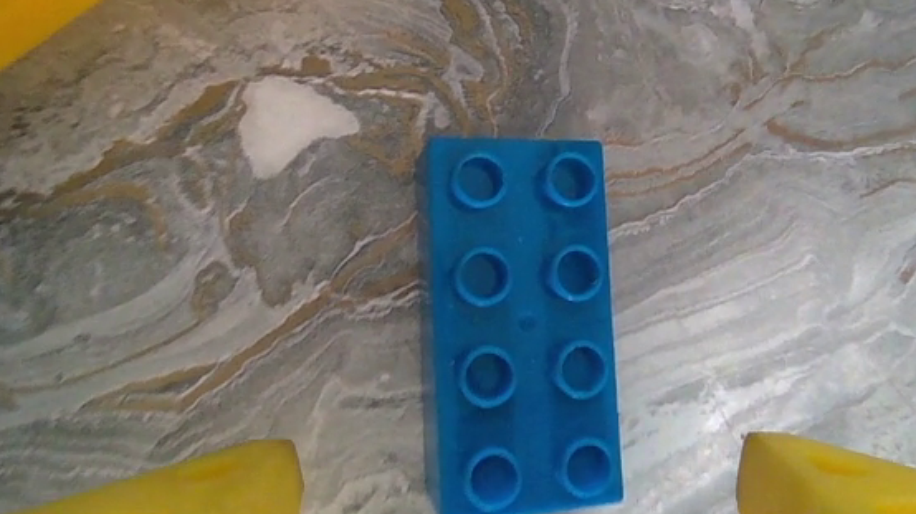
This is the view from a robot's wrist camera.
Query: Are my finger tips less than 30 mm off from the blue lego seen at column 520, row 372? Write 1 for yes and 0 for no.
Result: 1
